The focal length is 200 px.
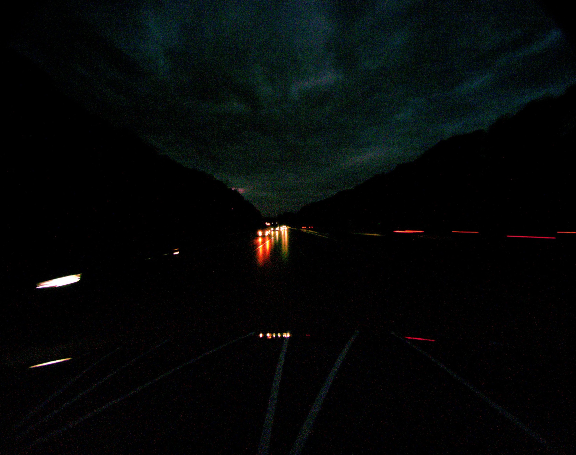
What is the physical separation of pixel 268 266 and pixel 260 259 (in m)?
1.96

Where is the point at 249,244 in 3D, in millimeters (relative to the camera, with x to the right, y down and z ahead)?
(-3858, 1489, 19828)

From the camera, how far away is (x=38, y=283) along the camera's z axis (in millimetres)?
3691

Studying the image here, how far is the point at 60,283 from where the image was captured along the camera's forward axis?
371cm

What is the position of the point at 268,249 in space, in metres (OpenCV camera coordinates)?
(-1.59, 1.50, 15.36)

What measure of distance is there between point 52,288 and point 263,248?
13113 millimetres

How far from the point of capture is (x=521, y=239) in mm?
14290

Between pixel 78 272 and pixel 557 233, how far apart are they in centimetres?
2313

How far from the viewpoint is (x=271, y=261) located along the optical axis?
32.3 ft

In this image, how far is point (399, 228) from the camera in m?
43.1

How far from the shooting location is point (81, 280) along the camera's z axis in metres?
3.86

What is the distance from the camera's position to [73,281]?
12.4ft

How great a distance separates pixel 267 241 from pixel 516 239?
822 inches

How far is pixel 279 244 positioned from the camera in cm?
1945

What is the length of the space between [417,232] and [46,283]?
77.1ft

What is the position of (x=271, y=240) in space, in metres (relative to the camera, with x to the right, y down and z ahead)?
(-2.13, 1.35, 24.39)

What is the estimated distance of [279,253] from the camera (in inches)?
511
